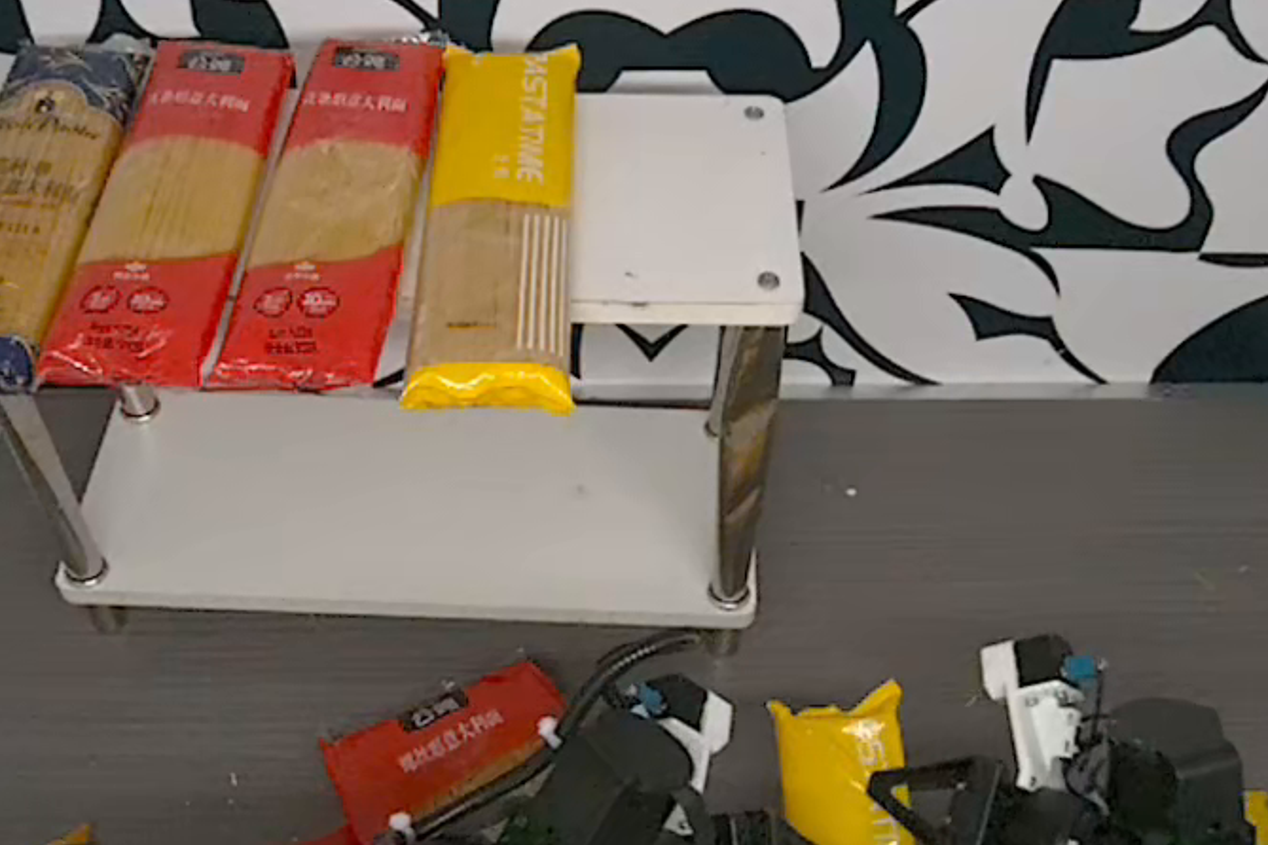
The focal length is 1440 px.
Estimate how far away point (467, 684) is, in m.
1.022
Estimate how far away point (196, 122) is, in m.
0.878
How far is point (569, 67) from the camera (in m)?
0.926
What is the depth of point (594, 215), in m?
0.853
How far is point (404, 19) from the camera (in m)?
1.017
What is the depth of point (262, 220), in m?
0.832
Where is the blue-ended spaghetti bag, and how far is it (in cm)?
(4, 237), 80.1 cm
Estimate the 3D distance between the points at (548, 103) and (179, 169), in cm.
22.5
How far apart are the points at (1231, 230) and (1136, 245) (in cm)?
7.6
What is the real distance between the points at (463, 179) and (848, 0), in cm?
35.0
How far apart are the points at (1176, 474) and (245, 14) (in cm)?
84.4
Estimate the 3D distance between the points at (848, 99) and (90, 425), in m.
0.633
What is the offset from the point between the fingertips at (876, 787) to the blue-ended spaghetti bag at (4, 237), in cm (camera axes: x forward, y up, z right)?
-9.7, 32.3, -50.5
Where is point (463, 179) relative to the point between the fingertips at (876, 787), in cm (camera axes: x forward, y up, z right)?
-5.0, 36.7, -25.4
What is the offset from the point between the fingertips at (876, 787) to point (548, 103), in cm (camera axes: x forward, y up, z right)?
-1.3, 42.3, -20.4
